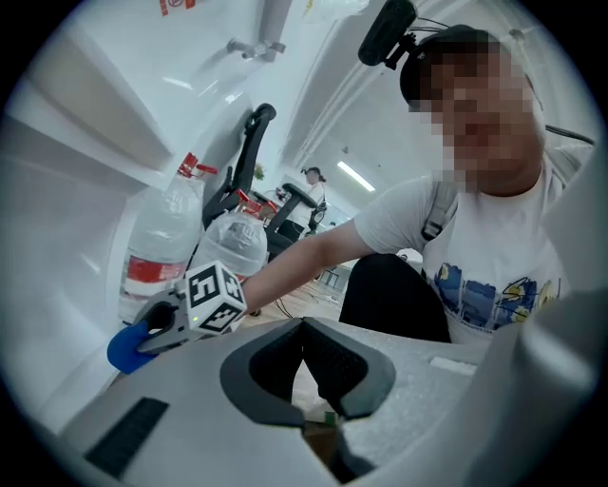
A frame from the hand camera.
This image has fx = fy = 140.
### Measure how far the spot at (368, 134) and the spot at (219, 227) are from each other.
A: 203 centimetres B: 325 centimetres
B

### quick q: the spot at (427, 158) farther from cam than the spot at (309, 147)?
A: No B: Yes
A

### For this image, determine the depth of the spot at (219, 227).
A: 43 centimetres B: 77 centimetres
A

